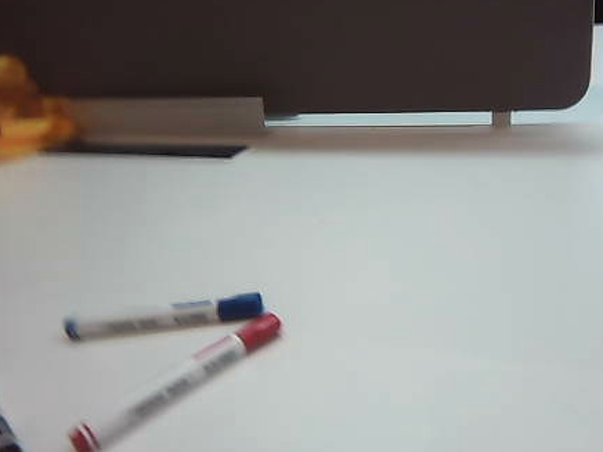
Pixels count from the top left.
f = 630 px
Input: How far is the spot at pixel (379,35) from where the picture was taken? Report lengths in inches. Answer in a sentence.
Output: The estimated depth of the spot at pixel (379,35) from the camera is 30.9 inches.
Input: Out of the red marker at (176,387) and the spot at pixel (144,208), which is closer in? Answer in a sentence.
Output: Comparing how far the red marker at (176,387) and the spot at pixel (144,208) are from the camera, the nearer is the red marker at (176,387).
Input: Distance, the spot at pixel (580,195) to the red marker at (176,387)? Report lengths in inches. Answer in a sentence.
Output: The straight-line distance between the spot at pixel (580,195) and the red marker at (176,387) is 15.5 inches.
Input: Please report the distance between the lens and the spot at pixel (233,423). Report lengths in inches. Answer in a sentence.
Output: Along the camera's viewing axis, the spot at pixel (233,423) is 13.9 inches out.
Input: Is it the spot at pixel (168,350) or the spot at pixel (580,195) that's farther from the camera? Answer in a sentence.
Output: Depth comparison of the spot at pixel (168,350) and the spot at pixel (580,195): the farther is the spot at pixel (580,195).
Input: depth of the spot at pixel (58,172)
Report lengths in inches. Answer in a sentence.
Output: From the viewpoint of this photo, the spot at pixel (58,172) is 35.2 inches away.
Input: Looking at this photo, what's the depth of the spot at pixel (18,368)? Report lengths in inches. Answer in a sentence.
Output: From the viewpoint of this photo, the spot at pixel (18,368) is 17.7 inches away.
